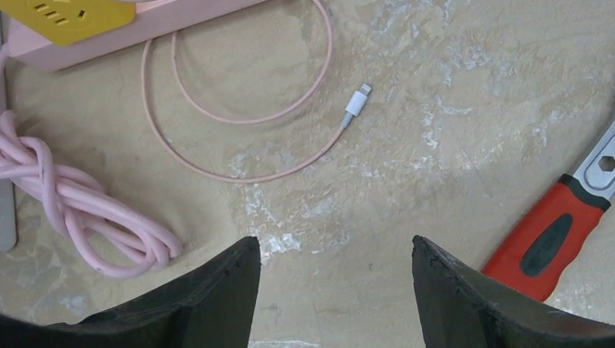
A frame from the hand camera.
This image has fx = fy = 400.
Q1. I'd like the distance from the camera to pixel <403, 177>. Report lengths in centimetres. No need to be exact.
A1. 25cm

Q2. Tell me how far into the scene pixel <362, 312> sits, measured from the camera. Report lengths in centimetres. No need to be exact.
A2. 25cm

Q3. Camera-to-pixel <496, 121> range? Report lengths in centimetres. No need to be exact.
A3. 23cm

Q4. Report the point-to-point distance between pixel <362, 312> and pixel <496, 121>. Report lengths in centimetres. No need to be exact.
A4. 14cm

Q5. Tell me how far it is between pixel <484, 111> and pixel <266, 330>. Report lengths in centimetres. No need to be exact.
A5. 20cm

